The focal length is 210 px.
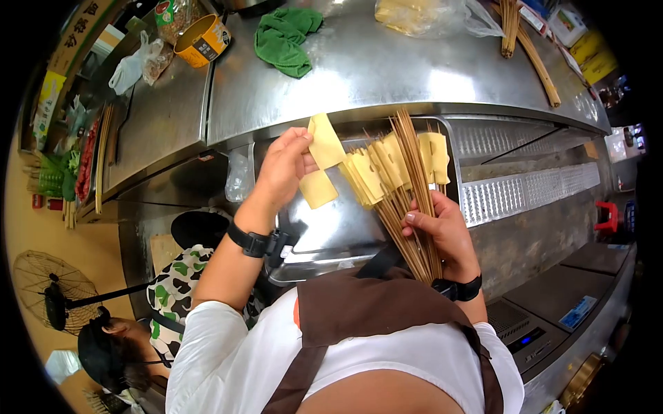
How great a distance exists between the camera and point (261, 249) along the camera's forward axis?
29.2 cm

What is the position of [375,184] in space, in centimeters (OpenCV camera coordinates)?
(7.8, -4.0, 33.3)

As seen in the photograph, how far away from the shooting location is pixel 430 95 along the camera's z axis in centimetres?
28.0

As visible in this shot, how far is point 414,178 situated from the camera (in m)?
0.285

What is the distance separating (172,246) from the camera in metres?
0.821

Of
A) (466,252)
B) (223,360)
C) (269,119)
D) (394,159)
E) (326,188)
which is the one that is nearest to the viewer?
(223,360)

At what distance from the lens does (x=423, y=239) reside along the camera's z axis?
0.307m

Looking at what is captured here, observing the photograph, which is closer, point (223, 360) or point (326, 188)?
point (223, 360)

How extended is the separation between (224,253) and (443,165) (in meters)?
0.378

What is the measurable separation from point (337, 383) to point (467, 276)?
243 mm

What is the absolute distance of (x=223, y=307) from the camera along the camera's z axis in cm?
24.3

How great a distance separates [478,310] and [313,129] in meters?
0.405

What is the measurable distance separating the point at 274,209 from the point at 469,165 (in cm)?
120.1

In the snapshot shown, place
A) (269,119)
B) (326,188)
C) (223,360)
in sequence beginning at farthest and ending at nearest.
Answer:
(326,188) > (269,119) > (223,360)

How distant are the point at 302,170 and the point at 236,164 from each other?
0.182m

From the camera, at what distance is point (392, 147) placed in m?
0.345

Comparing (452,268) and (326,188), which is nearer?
(452,268)

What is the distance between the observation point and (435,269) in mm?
305

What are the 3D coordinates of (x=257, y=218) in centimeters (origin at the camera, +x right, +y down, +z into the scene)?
(-9.3, 1.1, 27.2)

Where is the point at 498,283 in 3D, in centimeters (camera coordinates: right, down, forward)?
(109.7, 47.6, 96.2)

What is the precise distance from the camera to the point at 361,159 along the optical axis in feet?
1.115

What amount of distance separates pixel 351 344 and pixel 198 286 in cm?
24.3

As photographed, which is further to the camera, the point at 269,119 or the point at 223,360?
the point at 269,119
